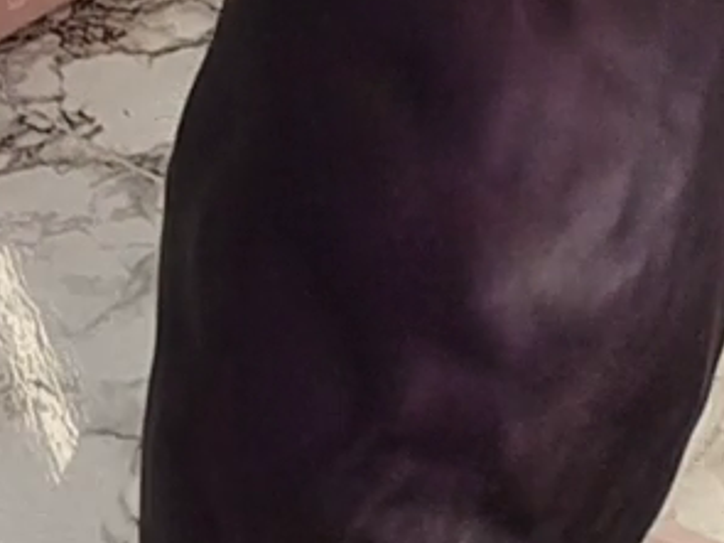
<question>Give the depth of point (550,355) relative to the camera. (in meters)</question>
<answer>0.062</answer>
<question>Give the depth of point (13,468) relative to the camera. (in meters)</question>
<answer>0.211</answer>
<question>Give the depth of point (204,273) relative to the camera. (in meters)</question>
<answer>0.070</answer>
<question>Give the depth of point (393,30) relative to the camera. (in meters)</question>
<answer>0.061</answer>
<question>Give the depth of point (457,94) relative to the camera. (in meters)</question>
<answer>0.059</answer>
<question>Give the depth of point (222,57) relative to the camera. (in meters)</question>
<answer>0.071</answer>
